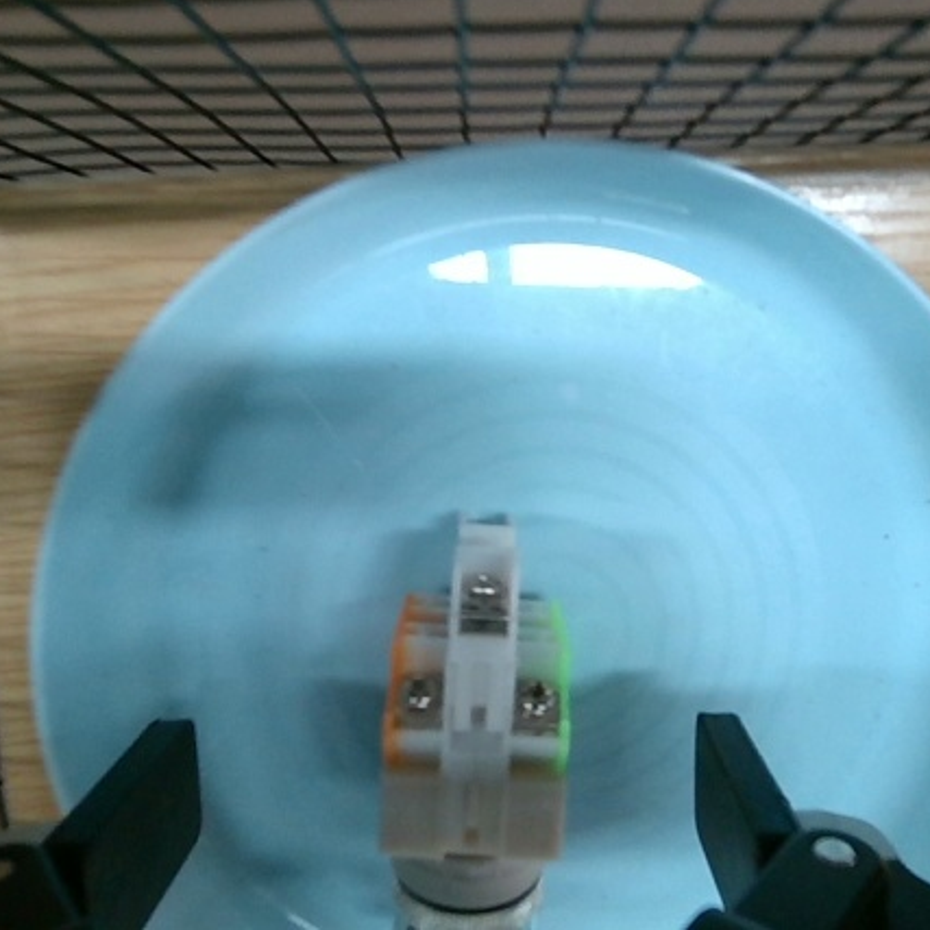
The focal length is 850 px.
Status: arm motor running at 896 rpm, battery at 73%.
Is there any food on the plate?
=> No, there's no food on it.
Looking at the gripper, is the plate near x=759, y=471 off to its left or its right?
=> right
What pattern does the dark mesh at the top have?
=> A grid of crossing lines
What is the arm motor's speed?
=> The arm motor is running at 896 rpm.
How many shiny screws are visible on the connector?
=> There are three shiny screws visible.
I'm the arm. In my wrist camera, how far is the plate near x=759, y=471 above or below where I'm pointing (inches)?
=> up: 2.0
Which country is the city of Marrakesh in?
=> Morocco
